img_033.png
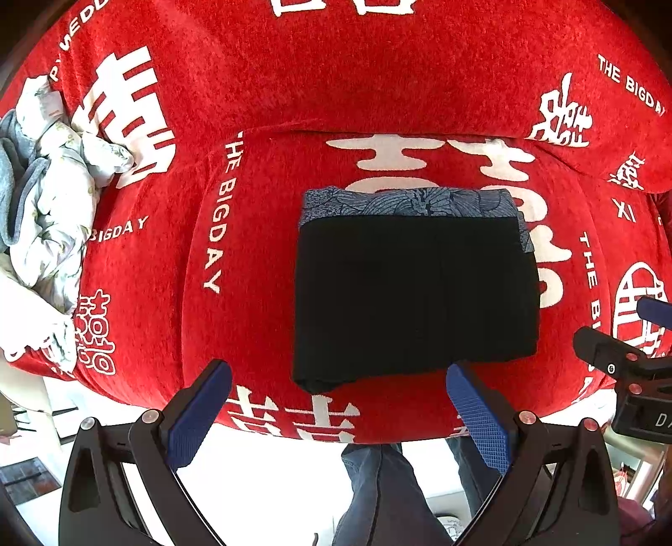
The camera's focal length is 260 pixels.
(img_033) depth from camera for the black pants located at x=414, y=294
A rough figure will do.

24 centimetres

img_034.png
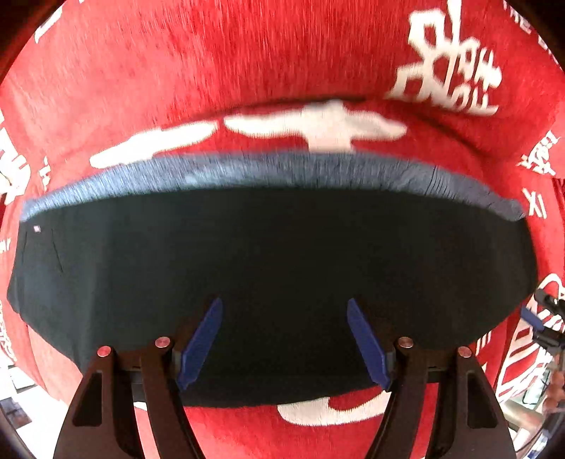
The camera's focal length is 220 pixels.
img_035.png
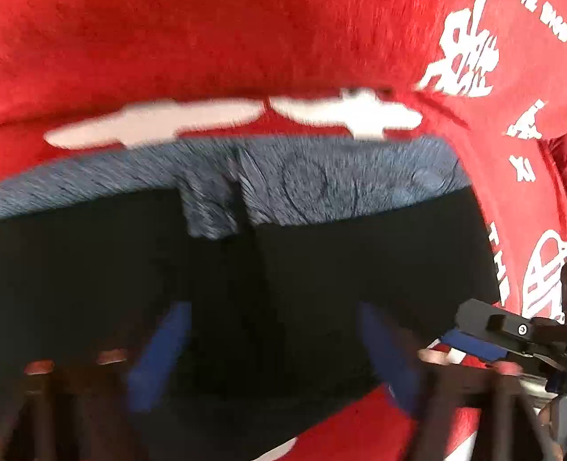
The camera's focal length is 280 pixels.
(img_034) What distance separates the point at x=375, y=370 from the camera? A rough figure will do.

7 centimetres

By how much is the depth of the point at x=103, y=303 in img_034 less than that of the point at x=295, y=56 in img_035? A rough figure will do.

5 centimetres

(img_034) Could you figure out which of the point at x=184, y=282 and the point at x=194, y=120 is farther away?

The point at x=194, y=120

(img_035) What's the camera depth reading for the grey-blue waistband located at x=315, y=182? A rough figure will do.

17 centimetres

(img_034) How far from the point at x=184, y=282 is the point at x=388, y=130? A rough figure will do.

24 centimetres

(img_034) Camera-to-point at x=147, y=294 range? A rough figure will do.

14 centimetres

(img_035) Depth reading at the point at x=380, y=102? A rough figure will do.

25 centimetres

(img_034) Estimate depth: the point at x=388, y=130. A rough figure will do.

19 centimetres

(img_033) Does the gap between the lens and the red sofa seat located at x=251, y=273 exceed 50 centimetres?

No

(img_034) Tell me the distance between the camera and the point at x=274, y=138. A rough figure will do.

18 centimetres

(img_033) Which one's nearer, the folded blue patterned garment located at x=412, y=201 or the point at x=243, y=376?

The folded blue patterned garment located at x=412, y=201

